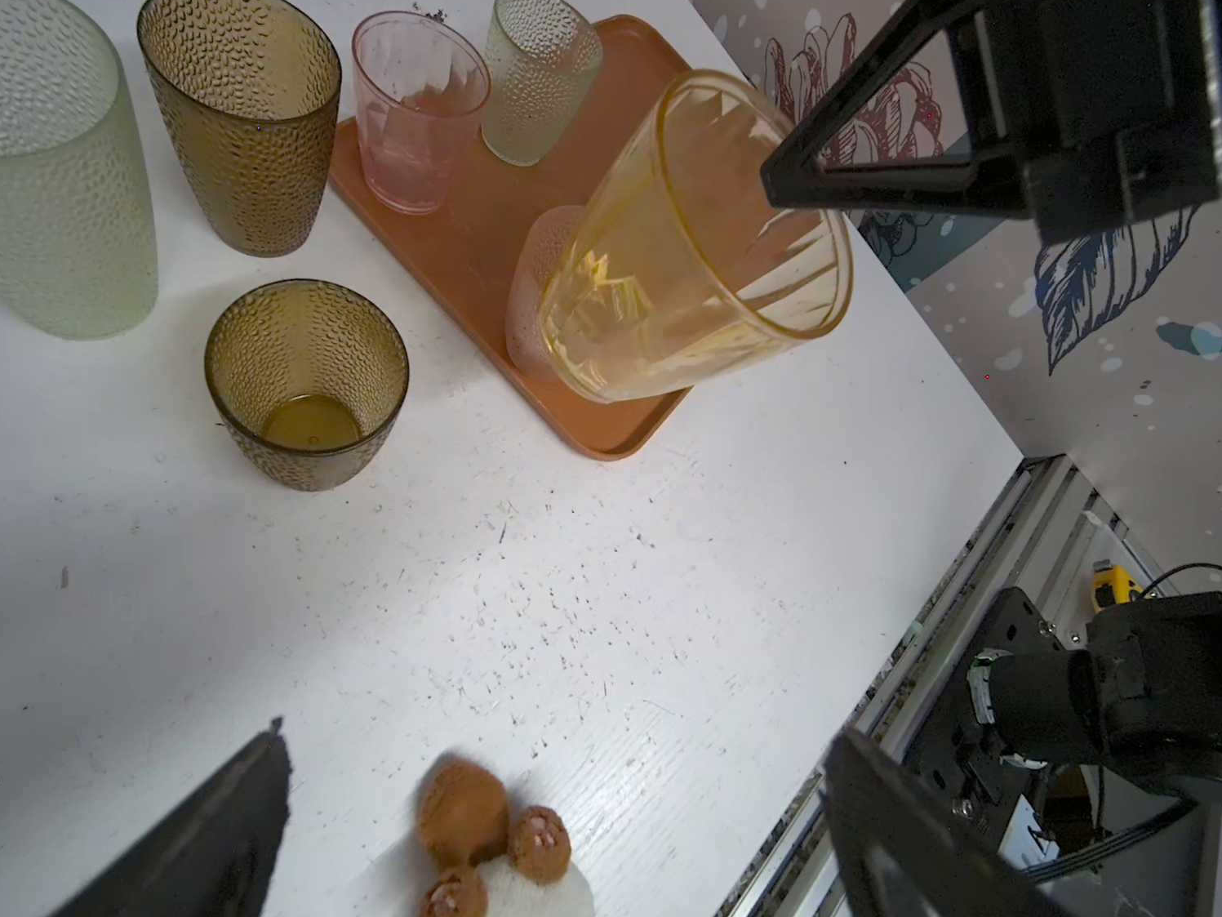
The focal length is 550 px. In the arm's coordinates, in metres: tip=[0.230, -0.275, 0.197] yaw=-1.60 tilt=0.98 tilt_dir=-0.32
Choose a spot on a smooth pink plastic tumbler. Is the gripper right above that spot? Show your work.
Smooth pink plastic tumbler: at (419, 74)
Where the gripper would land: (392, 744)
Gap right in the picture ≈ -0.031 m (as if seen from straight overhead; perspective puts the point's pixel right of the landing spot)
Gap up in the picture ≈ 0.339 m
Picture right, in the arm's axes = (cos(yaw), sin(yaw)) = (cos(-1.60), sin(-1.60)) = (-0.029, -1.000)
Picture up, in the arm's axes = (-sin(yaw), cos(yaw)) = (1.000, -0.029)
Move = gap right · picture right + gap up · picture up = -0.031 · (-0.029, -1.000) + 0.339 · (1.000, -0.029) = (0.340, 0.021) m
Target = tip + move = (0.230, -0.275) + (0.340, 0.021) = (0.570, -0.254) m
Distance to move = √(0.340² + 0.021²) = 0.341 m
Lined up (within 0.02 m)? 0.341 ≥ 0.02, so no
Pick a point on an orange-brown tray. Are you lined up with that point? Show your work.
Orange-brown tray: at (457, 247)
Where the gripper would land: (392, 744)
Gap right in the picture ≈ 0.009 m
Gap up in the picture ≈ 0.270 m
Picture right, in the arm's axes = (cos(yaw), sin(yaw)) = (cos(-1.60), sin(-1.60)) = (-0.029, -1.000)
Picture up, in the arm's axes = (-sin(yaw), cos(yaw)) = (1.000, -0.029)
Move = gap right · picture right + gap up · picture up = 0.009 · (-0.029, -1.000) + 0.270 · (1.000, -0.029) = (0.270, -0.017) m
Target = tip + move = (0.230, -0.275) + (0.270, -0.017) = (0.500, -0.292) m
Distance to move = √(0.270² + (-0.017)²) = 0.271 m
Lined up (within 0.02 m)? 0.271 ≥ 0.02, so no
